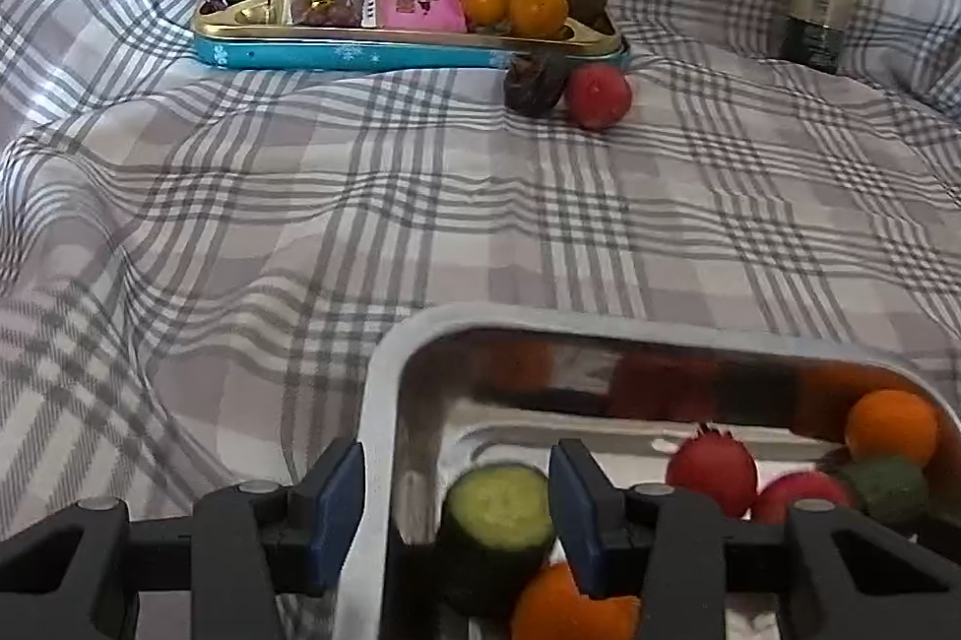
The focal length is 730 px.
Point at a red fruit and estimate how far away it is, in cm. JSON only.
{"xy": [599, 97], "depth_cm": 42.3}
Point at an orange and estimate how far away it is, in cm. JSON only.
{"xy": [554, 612], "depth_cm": 18.1}
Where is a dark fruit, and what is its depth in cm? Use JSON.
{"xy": [535, 86], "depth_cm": 43.1}
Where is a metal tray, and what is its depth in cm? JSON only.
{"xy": [379, 420], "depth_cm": 23.2}
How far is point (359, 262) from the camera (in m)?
0.31
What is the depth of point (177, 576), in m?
0.09
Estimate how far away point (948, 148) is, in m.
0.47
